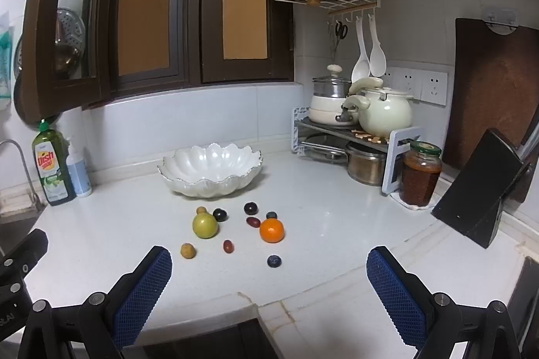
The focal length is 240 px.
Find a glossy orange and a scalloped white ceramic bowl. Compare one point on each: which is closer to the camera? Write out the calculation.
Glossy orange: at (270, 230), depth ≈ 41.2 cm
Scalloped white ceramic bowl: at (212, 171), depth ≈ 71.2 cm
Compare the depths: 41.2 < 71.2
Answer: glossy orange
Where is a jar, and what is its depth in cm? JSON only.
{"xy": [422, 162], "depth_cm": 46.9}
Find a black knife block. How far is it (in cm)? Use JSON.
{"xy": [471, 204], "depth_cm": 36.6}
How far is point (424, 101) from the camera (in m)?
0.551
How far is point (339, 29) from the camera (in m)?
0.655
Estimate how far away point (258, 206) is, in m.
0.536
